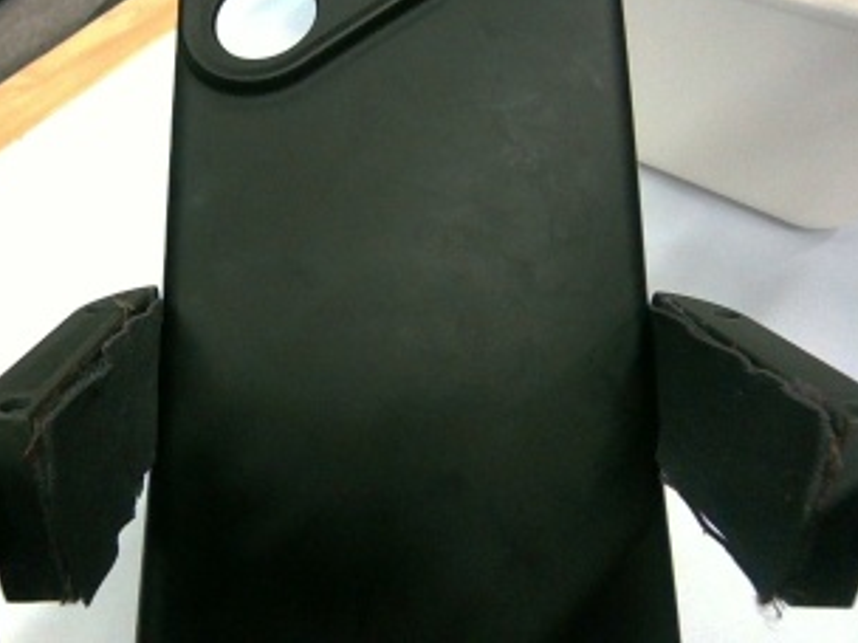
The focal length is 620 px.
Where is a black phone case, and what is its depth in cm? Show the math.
Pixel: (405, 489)
Edge pixels: (167, 304), (644, 304)
Size in pixels = 644 - 167 = 477 px
True size ≈ 7.4 cm
Distance from the camera = focal length · true size / size in pixels = 620 · 7.4 / 477 = 9.6 cm
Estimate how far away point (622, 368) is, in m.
0.09
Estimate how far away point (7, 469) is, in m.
0.06
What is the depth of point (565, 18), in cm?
9.9
